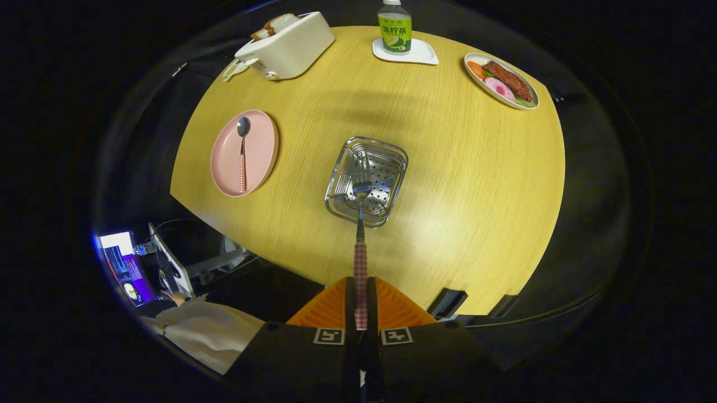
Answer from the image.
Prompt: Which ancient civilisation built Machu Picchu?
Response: The Inca

Prompt: Compute the depth of the spoon located at <243, 150> in camera coordinates. Use centimeters.
Response: 32.3 cm

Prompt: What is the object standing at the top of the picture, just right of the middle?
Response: It's a drink bottle with a green label.

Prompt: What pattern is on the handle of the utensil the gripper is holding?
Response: A red and white check

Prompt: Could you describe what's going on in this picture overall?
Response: A gripper is holding a fork over a metal basket in the middle of a pale wooden table. Around the table are a pink plate with a spoon, a cream toaster with bread in it, a green-labelled drink bottle on a white board, and a dish of food. The surroundings are dark, with a lit screen at the lower left.

Prompt: How far from the camera would you say the pale wood-grain worktop located at <459, 184> is? Use centimeters.
Response: 27.5 cm

Prompt: From the camera's viewpoint, is the spot at <496, 215> closer in than the spot at <251, 121>?
Response: yes

Prompt: The pink plate located at <264, 139> from the spoon located at <243, 150>, distance? Use centimeters.
Response: 6.3 cm

